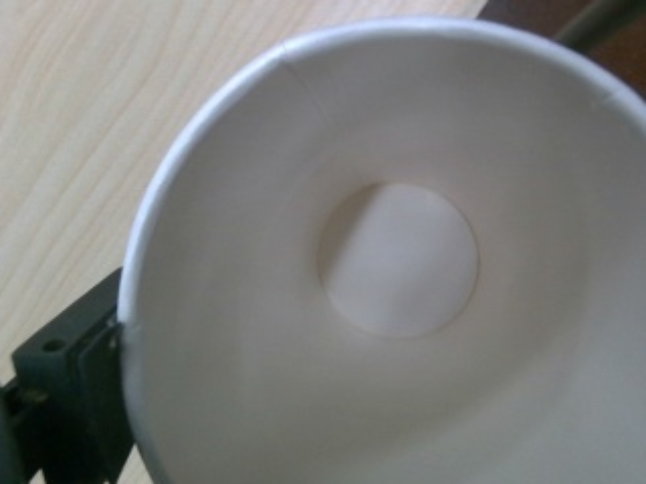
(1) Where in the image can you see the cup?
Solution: [433, 263]
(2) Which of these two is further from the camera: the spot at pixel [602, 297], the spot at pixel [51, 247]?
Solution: The spot at pixel [51, 247].
